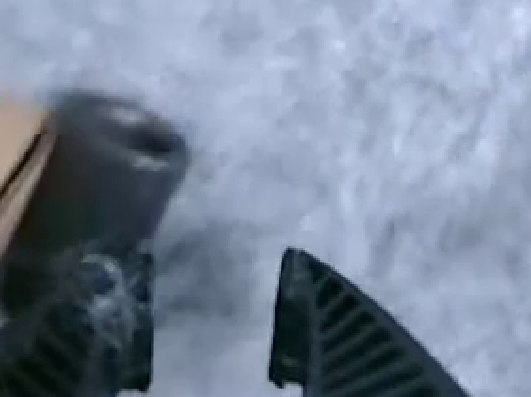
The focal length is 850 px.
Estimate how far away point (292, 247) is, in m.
0.135
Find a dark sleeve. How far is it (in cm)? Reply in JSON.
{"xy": [100, 175], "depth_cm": 12.2}
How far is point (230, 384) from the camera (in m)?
0.145
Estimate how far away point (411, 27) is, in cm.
12.0
